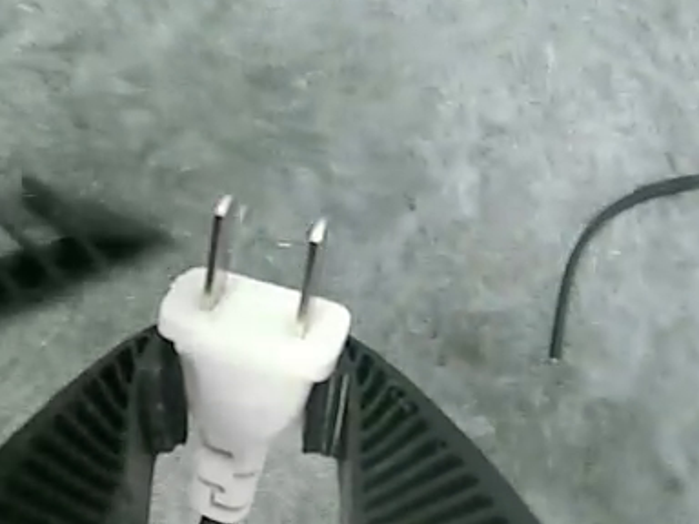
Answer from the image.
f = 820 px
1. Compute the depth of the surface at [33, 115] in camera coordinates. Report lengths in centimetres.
22.3 centimetres
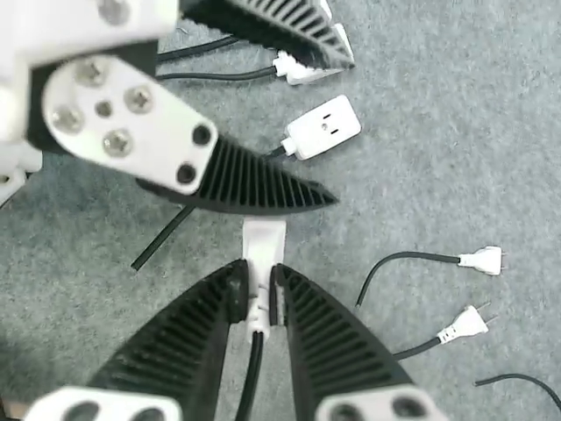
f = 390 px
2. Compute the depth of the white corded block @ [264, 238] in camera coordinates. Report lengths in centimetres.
13.6 centimetres
